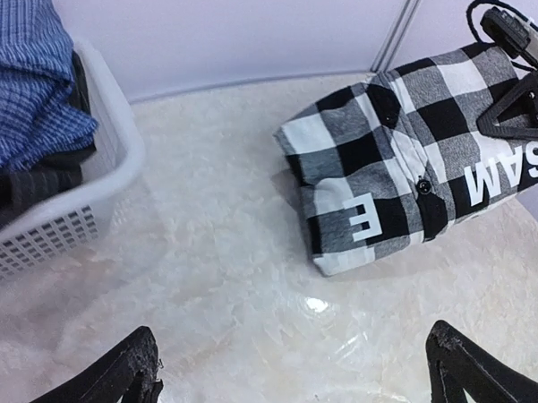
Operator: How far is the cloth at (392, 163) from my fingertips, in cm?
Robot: approx 20.1 centimeters
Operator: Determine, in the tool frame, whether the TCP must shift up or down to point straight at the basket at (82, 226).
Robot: For pointing at the basket at (82, 226), the required vertical shift in the tool frame is down.
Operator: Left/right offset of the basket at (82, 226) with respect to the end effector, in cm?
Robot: About 15.1 centimeters to the left, I think.
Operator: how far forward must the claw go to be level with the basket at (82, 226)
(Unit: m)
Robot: Around 0.104 meters forward.
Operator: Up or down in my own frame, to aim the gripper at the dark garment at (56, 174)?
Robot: For pointing at the dark garment at (56, 174), the required vertical shift in the tool frame is up.
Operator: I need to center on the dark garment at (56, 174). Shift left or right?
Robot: Left, judging by the image.
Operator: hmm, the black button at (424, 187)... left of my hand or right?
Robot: My answer: right.
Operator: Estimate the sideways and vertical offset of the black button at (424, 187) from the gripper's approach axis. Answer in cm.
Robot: Move 11.4 centimeters to the right and 2.0 centimeters down.
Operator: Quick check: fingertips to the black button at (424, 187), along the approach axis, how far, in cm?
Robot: 15.8 centimeters from the fingertips.
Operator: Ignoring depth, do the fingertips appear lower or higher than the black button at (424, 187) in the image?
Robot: The fingertips are lower in the image.
